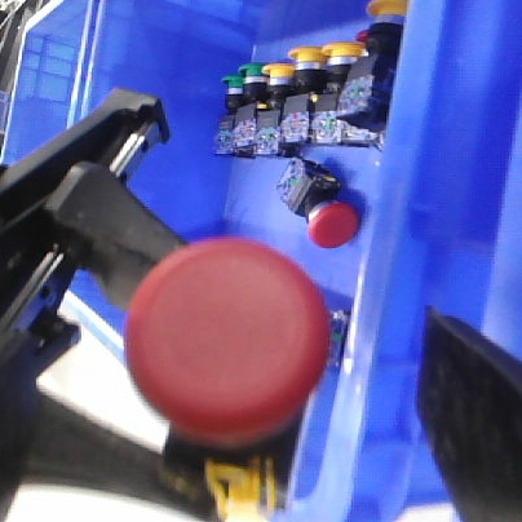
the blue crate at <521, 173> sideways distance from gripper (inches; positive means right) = 3.0
